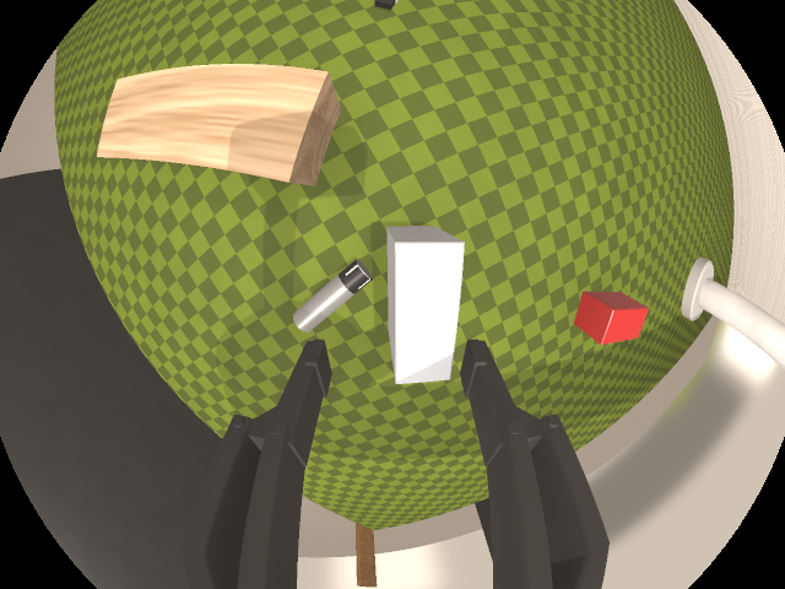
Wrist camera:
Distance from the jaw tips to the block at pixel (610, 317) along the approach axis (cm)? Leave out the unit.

2.5

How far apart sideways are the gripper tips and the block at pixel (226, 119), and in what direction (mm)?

66 left

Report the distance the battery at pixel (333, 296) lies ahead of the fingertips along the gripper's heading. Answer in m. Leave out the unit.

0.031

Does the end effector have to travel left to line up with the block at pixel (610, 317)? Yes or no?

No.

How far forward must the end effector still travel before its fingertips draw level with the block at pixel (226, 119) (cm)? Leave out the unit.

0.9

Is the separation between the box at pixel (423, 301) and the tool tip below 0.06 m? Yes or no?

Yes.

